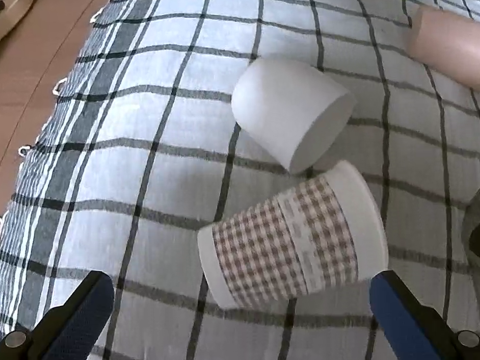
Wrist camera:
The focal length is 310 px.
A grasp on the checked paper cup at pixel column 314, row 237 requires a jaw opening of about 5.6 cm.
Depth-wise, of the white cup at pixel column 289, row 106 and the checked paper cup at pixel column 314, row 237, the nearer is the checked paper cup.
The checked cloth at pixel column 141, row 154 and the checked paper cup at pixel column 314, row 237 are 15.3 cm apart.
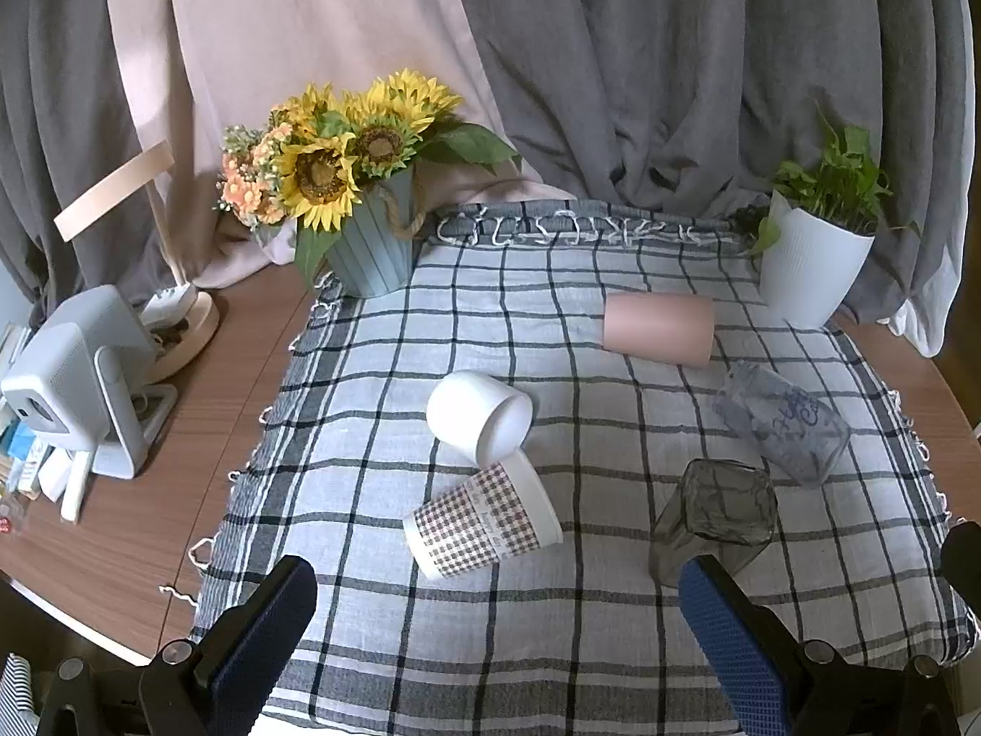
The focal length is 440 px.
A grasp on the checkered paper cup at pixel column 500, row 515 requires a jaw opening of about 5.4 cm.
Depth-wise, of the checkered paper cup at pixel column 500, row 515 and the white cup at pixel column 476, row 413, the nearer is the checkered paper cup.
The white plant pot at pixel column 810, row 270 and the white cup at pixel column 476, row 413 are 42.7 cm apart.
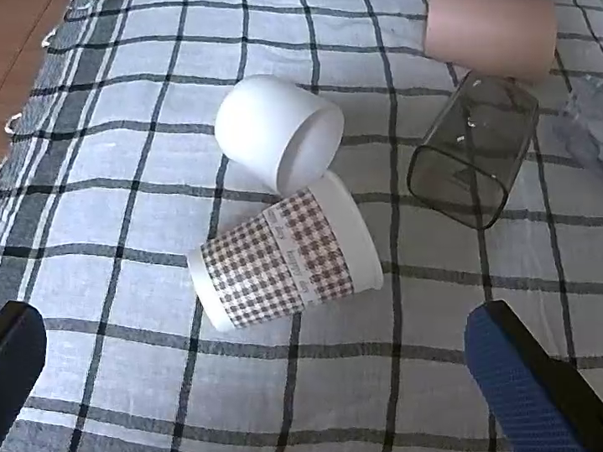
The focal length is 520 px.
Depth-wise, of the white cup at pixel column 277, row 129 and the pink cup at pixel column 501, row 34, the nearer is the white cup.
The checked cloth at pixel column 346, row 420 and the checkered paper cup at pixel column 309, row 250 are 10.1 cm apart.
